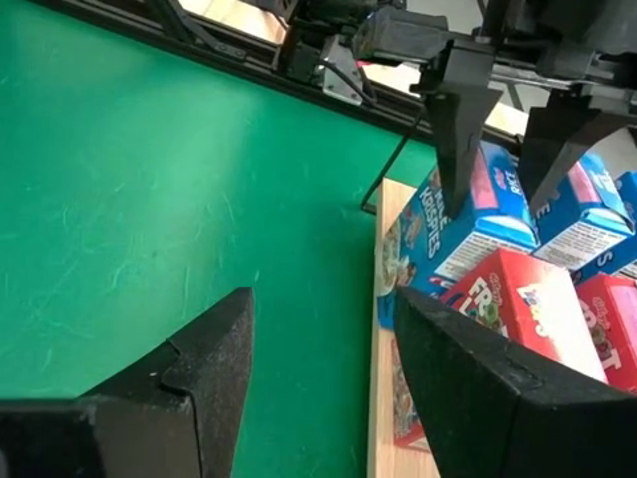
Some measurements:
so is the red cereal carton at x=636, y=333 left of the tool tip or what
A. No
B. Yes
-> A
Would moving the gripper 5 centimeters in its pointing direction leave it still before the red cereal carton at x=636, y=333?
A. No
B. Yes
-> B
